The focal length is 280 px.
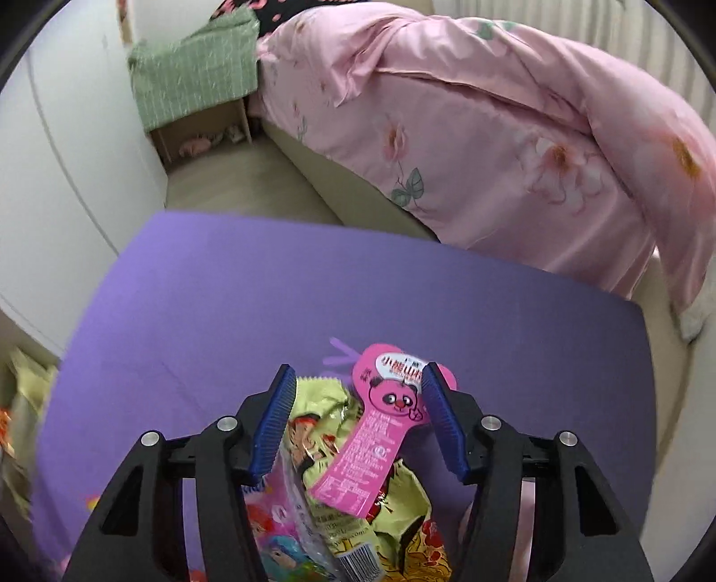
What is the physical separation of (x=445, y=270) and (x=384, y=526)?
0.528ft

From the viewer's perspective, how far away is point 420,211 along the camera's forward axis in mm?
479

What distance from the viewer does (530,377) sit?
0.14m

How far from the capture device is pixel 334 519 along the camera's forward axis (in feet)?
0.28

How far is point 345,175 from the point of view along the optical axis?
0.71 m

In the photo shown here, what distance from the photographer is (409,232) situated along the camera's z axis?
0.56 metres

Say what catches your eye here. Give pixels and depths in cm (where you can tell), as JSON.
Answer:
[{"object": "purple table", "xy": [224, 291], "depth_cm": 18.8}, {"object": "pink panda-face wrapper", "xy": [381, 425], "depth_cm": 10.8}, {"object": "yellow-green snack bag", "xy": [322, 412], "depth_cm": 12.2}, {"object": "clear cartoon packet", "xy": [287, 528]}, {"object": "pink quilt", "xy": [492, 134], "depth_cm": 26.6}]

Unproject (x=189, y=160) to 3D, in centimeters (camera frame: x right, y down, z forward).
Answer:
(-111.8, -94.2, 142.0)

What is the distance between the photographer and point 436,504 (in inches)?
4.32

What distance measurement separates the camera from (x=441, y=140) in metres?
0.35

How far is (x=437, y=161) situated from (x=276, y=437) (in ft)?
1.38

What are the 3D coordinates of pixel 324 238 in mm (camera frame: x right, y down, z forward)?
(-26, -49, 209)

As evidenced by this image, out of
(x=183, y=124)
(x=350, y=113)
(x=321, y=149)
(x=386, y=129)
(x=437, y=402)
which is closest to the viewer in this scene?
(x=437, y=402)

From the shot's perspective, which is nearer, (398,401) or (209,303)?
(398,401)

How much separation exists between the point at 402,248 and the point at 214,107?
191.3 centimetres

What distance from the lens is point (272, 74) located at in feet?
2.80

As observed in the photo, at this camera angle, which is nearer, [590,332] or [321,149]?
[590,332]

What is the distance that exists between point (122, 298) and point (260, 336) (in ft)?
0.54
